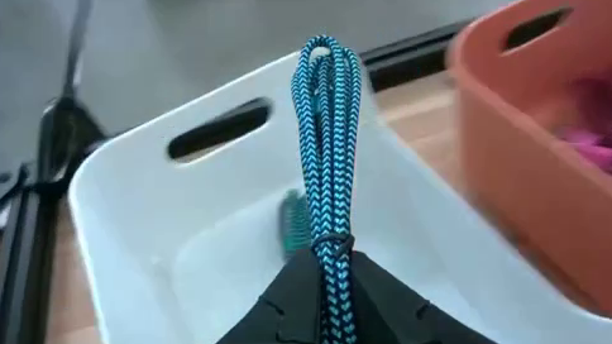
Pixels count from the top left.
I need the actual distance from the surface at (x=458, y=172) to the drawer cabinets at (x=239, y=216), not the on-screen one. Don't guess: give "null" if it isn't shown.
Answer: null
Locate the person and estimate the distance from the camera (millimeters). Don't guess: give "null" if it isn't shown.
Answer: null
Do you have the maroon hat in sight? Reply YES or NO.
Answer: NO
